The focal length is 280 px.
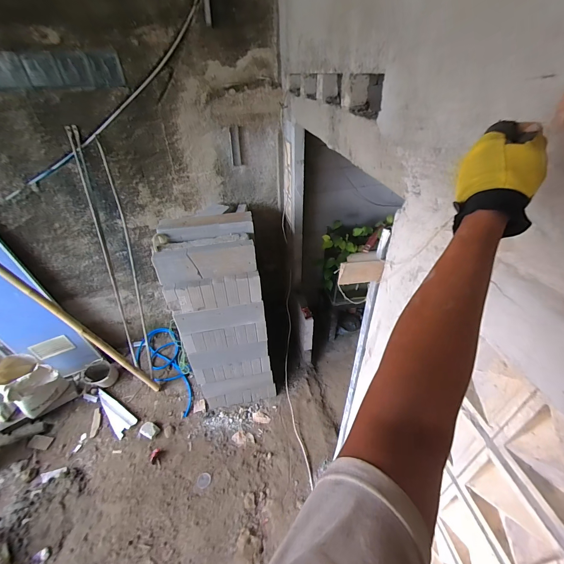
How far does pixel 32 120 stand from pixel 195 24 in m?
1.22

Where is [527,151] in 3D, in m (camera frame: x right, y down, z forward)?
(0.263, -0.139, 0.301)

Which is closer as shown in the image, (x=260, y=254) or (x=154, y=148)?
(x=154, y=148)

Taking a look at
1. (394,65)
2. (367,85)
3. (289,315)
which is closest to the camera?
(394,65)

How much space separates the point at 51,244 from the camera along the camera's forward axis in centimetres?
230.9

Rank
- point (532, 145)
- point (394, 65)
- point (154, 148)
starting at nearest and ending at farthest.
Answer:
1. point (532, 145)
2. point (394, 65)
3. point (154, 148)

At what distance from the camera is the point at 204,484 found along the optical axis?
2055mm

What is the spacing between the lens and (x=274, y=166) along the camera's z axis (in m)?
2.53

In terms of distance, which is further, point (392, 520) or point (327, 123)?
point (327, 123)

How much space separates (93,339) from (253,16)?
263.4 centimetres

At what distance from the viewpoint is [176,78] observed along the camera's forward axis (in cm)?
194.5

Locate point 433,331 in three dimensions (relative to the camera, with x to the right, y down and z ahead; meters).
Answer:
(0.136, 0.045, 0.255)

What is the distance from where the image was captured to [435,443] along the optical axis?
23.3cm

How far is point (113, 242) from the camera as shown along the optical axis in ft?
7.89

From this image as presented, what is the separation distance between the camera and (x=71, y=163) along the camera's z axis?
2010mm

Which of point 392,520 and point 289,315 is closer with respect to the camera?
point 392,520

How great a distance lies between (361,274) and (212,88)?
75.79 inches

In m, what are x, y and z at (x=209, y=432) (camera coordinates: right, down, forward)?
(-0.617, 1.278, 2.399)

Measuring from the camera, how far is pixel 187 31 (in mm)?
1833

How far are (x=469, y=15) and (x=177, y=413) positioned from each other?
2870 millimetres

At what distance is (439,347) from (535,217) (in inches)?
14.08

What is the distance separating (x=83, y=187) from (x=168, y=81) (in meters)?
0.99

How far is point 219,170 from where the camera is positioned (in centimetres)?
240.6
